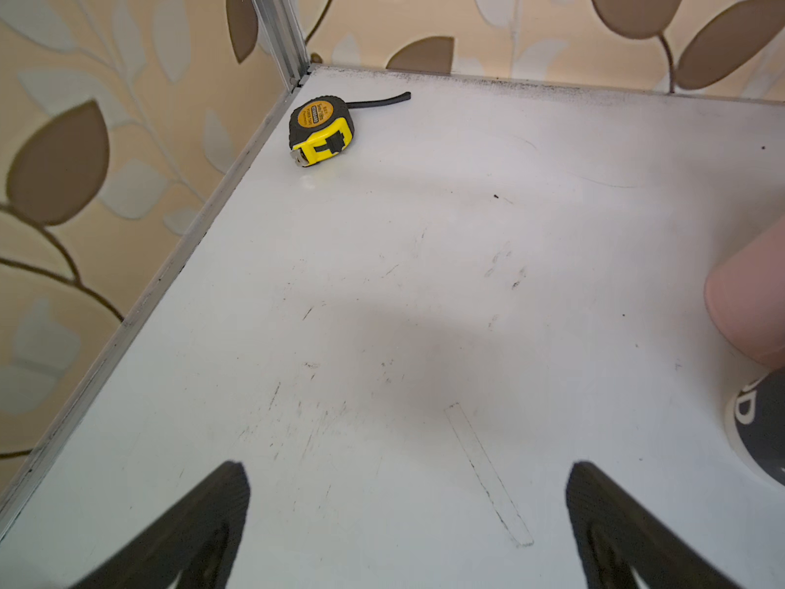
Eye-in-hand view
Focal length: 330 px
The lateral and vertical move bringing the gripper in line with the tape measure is 9.3cm to the left and 8.1cm up.
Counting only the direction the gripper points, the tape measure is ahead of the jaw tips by 32.6cm.
